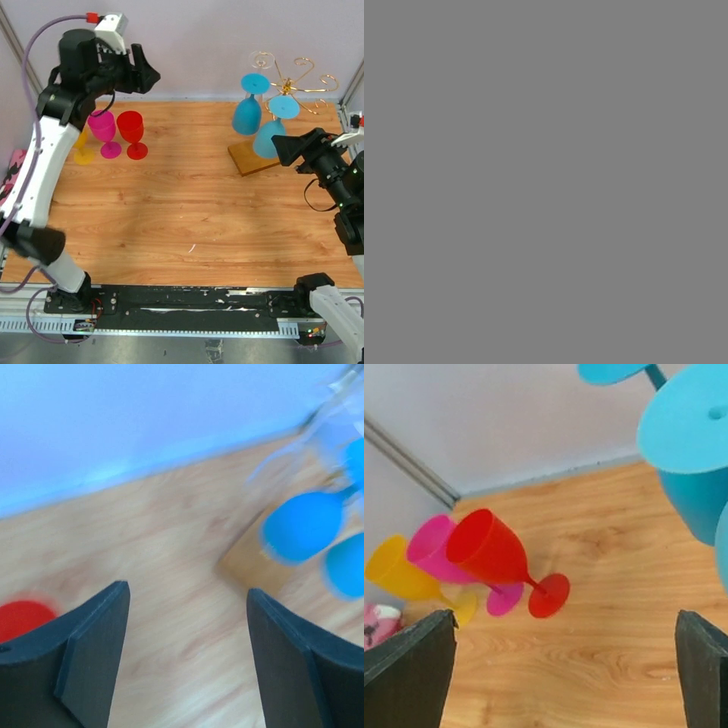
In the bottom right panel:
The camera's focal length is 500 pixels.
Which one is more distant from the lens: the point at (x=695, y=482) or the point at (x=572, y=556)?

The point at (x=572, y=556)

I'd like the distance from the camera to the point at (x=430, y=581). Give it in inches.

Approximately 29.9 inches

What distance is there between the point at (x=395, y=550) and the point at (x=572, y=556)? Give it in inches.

Approximately 10.3 inches

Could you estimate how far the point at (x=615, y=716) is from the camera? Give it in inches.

Approximately 21.8 inches

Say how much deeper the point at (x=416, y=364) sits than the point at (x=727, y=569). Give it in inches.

Approximately 21.4 inches

